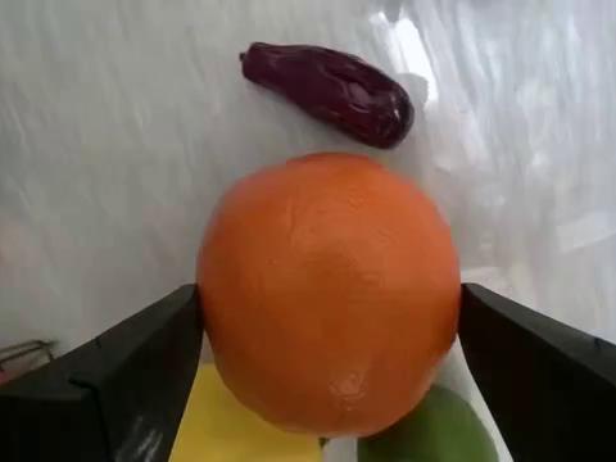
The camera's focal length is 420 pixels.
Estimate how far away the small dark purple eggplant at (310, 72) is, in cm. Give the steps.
Real size ~ 5.6 cm
Edge pixels: (253, 42), (410, 127)
Size in pixels = sqrt((410 - 253)**2 + (127 - 42)**2) = 179 px
Depth = focal length * real size / size in pixels = 420 * 5.6 / 179 = 13.1 cm
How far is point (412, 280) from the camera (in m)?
0.089
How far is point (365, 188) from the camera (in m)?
0.095
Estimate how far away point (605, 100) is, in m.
0.125
